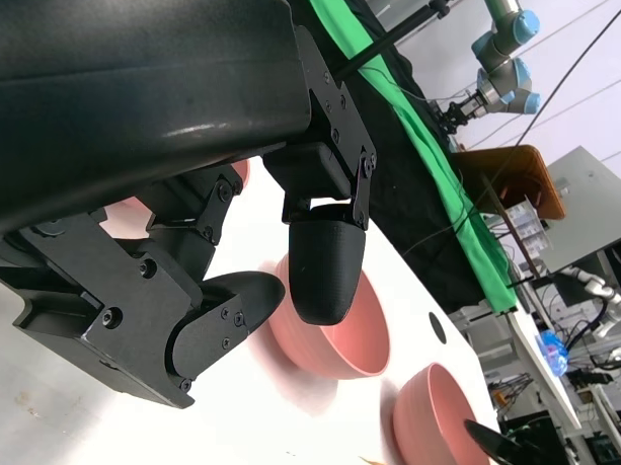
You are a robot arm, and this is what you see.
### need distance pixel (274,331) to pixel (571,262)
Answer in centimetres. Number only.
133

### How much distance separates the camera from pixel (274,331)? Answer in centimetres. Number only.
29

### What is the depth value of pixel (375,367)? Answer in centimetres. Number only.
30

